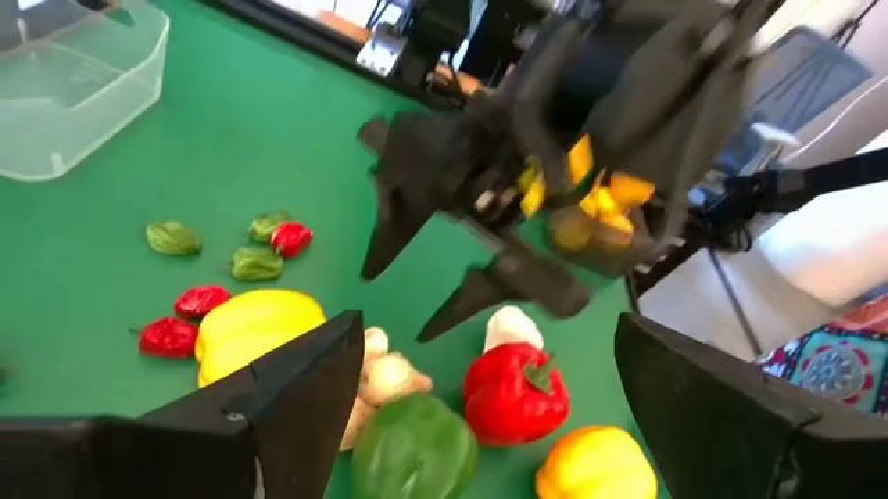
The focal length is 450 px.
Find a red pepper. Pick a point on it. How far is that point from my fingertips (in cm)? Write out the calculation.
Where the fingertips would meet: at (489, 332), depth ≈ 11.0 cm
Red pepper: at (516, 390), depth ≈ 32.6 cm
Ahead = object depth − fingertip depth = 32.6 − 11.0 = 21.6 cm
Right of the fingertips ≈ 4.0 cm
Down from the fingertips ≈ 8.0 cm
Distance = √(ahead² + right² + down²) = √(21.6² + 4.0² + 8.0²) = 23.4 cm
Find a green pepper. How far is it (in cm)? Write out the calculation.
Pixel: (414, 458)
Opposite edges: (355, 446), (476, 446)
Size in pixels = 476 − 355 = 121 px
True size ≈ 7.7 cm
Distance from the camera = focal length × true size / size in pixels = 450 × 7.7 / 121 = 28.6 cm
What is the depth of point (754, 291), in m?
2.769
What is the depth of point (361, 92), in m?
0.637
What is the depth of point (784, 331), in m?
2.588
